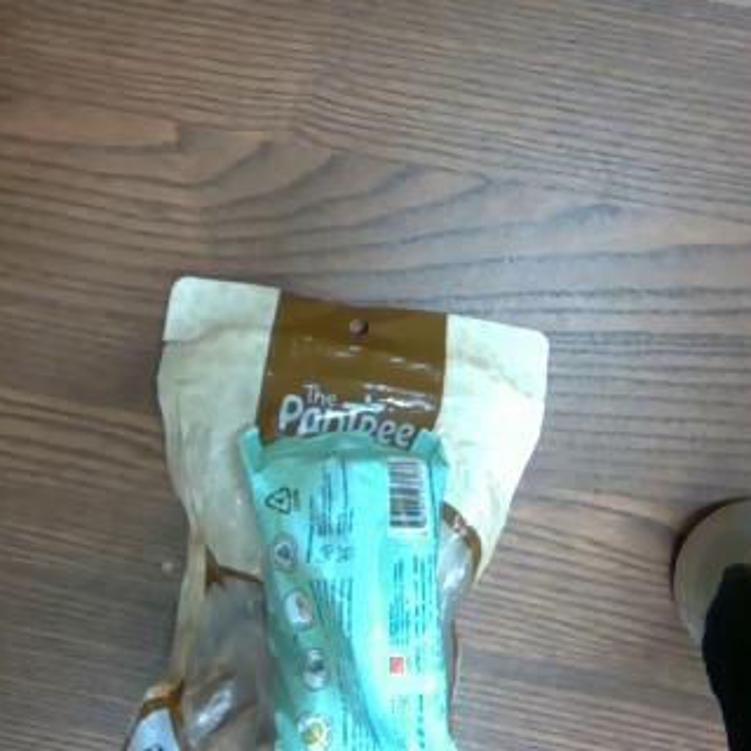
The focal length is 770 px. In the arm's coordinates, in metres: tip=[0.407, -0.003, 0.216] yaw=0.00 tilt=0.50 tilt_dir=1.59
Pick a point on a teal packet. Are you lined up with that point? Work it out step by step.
Teal packet: at (348, 494)
Spot straight below the gripper: (334, 443)
Error right in the picture: about 0.005 m
Error up in the picture: about -0.016 m
Picture right, in the arm's axes = (cos(yaw), sin(yaw)) = (cos(0.00), sin(0.00)) = (1.000, 0.000)
Picture up, in the arm's axes = (-sin(yaw), cos(yaw)) = (0.000, 1.000)
Move = error right * picture right + error up * picture up = 0.005 * (1.000, 0.000) + (-0.016) * (0.000, 1.000) = (0.005, -0.016) m
Target = tip + move = (0.407, -0.003) + (0.005, -0.016) = (0.412, -0.019) m
Length of the move = sqrt(0.005^2 + (-0.016)^2) = 0.017 m
Lined up (within 0.02 m)? 0.017 < 0.02, so yes
